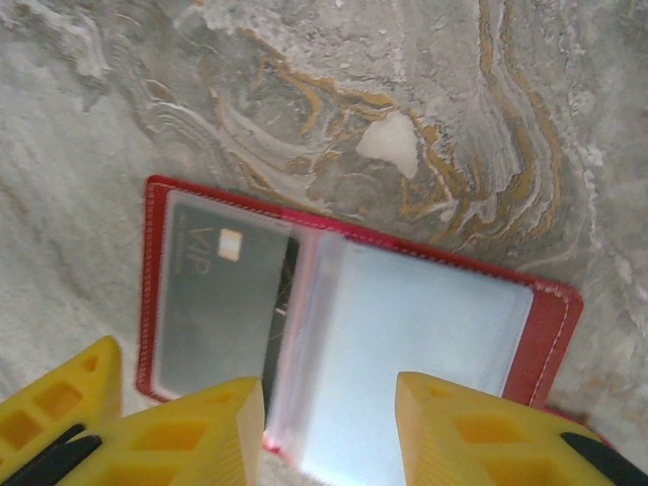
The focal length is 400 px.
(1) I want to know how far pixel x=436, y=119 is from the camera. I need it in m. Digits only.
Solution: 0.122
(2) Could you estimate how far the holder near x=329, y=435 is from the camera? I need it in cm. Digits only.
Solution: 15.7
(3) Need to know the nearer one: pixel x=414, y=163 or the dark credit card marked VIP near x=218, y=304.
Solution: pixel x=414, y=163
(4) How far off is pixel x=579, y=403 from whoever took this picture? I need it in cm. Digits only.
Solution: 12.4
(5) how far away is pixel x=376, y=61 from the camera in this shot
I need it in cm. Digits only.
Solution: 12.5
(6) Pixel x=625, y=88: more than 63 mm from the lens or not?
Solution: Yes
